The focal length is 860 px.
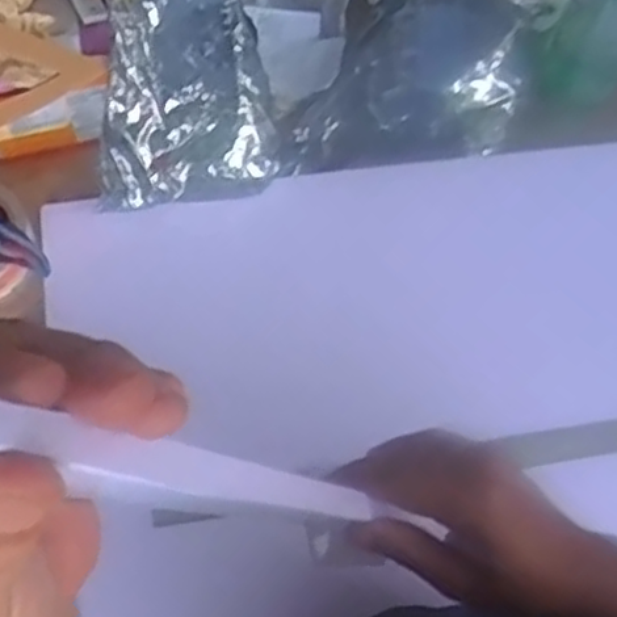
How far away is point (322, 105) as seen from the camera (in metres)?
0.875

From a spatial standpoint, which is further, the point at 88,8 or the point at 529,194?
the point at 529,194

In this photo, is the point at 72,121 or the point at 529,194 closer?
the point at 72,121

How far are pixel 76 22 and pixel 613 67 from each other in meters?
0.515

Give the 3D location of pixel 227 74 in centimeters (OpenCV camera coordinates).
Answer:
(-7.4, -21.3, 78.4)

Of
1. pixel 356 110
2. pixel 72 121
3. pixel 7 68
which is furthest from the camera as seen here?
pixel 356 110

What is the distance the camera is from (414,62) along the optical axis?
0.896 m

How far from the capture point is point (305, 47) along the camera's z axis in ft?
2.928

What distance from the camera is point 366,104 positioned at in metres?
0.889

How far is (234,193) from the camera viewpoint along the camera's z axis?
2.776 feet

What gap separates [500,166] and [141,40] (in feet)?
1.226

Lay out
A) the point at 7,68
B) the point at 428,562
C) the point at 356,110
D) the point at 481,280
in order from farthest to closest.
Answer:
the point at 481,280 → the point at 356,110 → the point at 7,68 → the point at 428,562

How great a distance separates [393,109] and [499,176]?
12.9 cm

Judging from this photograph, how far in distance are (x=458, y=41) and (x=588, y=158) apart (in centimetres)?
18.2

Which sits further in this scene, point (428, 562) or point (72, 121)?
point (72, 121)

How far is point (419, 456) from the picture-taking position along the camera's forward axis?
0.457 metres

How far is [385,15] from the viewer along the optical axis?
0.897 metres

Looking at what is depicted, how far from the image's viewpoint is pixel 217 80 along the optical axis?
787 millimetres

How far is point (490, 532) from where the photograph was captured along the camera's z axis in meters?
0.423

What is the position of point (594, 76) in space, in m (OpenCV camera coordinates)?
(0.285, -0.231, 0.869)

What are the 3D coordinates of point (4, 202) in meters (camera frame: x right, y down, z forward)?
(-0.275, -0.096, 0.775)

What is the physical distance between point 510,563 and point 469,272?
637 millimetres

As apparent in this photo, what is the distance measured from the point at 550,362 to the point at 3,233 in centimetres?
79.2
